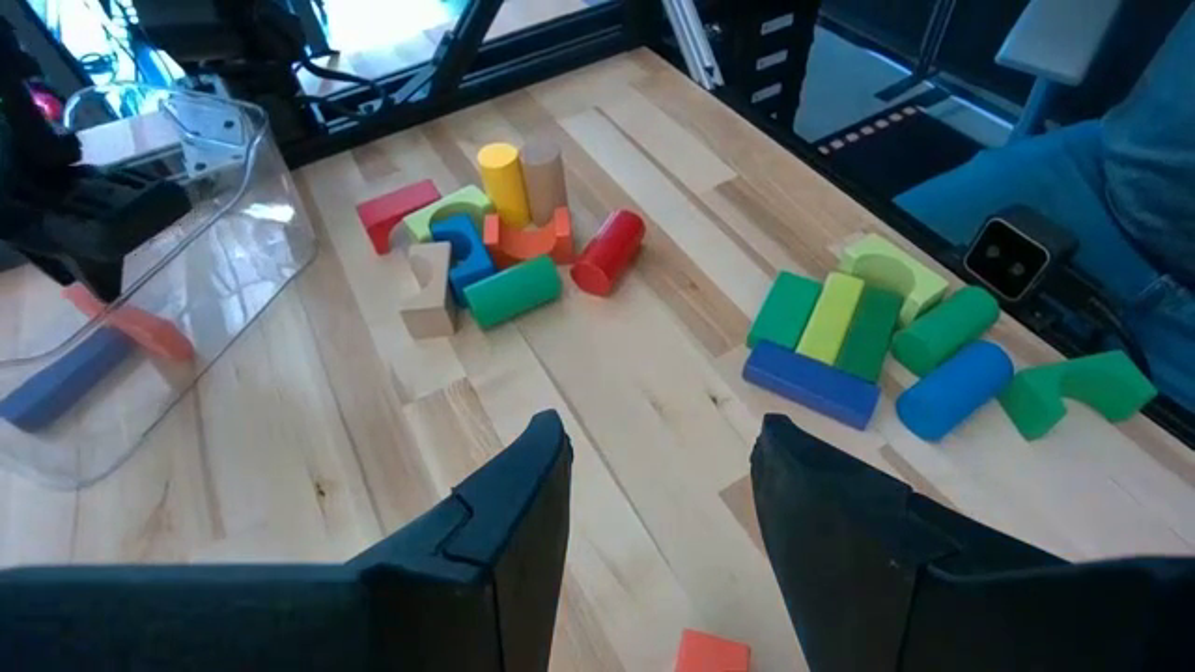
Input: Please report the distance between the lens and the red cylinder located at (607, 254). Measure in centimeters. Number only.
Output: 40.8
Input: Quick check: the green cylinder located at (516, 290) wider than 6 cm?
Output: No
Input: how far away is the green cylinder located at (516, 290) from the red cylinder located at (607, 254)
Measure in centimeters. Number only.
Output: 6.6
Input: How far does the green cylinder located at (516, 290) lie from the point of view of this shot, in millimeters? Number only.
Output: 396
